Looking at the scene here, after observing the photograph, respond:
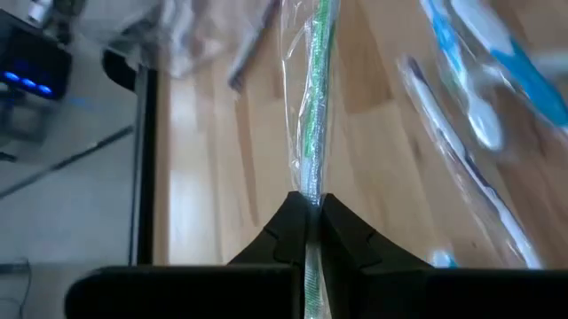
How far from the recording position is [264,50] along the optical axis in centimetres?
31.0

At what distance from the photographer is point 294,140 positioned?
0.853ft

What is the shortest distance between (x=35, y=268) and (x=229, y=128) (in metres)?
2.77

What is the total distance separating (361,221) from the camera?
0.268 feet

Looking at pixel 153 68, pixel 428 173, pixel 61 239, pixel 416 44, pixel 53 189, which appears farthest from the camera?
pixel 53 189

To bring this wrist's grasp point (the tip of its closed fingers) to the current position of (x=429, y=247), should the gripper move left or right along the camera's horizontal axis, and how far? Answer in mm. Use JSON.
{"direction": "right", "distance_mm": 83}

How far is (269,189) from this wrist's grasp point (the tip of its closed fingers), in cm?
15.2

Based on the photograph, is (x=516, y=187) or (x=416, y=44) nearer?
(x=516, y=187)

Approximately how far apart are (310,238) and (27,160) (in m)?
3.78

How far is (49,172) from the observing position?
99.38 inches

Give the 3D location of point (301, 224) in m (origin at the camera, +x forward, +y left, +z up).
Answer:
(0.079, -0.004, -0.017)

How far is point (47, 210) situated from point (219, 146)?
2.82 metres

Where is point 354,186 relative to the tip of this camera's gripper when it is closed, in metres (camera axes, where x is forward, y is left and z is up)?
(0.111, -0.042, 0.001)

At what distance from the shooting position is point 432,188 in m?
0.19

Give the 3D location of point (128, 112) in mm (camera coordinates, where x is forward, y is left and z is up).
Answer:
(2140, 1184, 379)

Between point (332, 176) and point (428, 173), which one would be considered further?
point (332, 176)

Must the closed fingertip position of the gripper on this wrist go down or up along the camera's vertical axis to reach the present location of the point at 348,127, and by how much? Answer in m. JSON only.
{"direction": "up", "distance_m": 0.048}

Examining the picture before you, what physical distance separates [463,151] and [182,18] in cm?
37.8

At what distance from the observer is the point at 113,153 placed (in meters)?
2.08

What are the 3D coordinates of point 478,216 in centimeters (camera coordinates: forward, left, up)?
(17.6, -11.9, -3.3)

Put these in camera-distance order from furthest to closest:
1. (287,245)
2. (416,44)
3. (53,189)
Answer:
(53,189)
(416,44)
(287,245)

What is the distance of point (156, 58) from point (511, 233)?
1.276 feet

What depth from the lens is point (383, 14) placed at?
9.78 inches

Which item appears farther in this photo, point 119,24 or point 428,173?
point 119,24

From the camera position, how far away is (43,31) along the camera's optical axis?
3.11 m

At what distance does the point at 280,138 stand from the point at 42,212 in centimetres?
297.0

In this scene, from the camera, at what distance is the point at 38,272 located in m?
2.15
